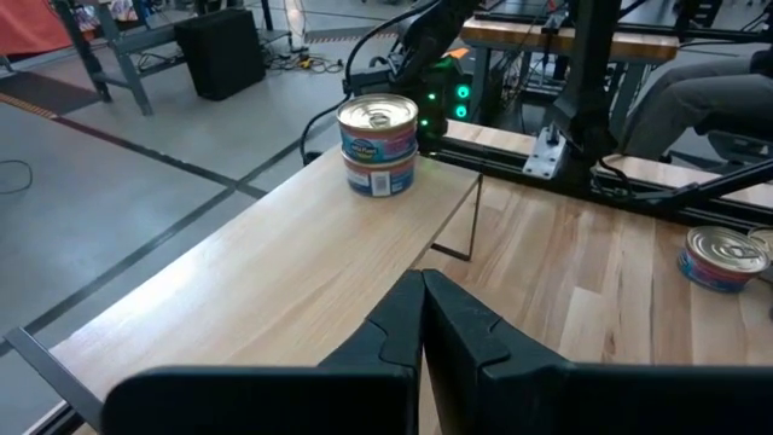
Input: Shift needed to aim at the carried tin seen at (377, 116), excluding any forward motion, in centimeters? A rough figure will do.
Output: left by 2 cm; up by 2 cm
Input: Moving forward 42 cm along where it's aimed, does the hand stay short of the carried tin seen at (377, 116)?
Output: no
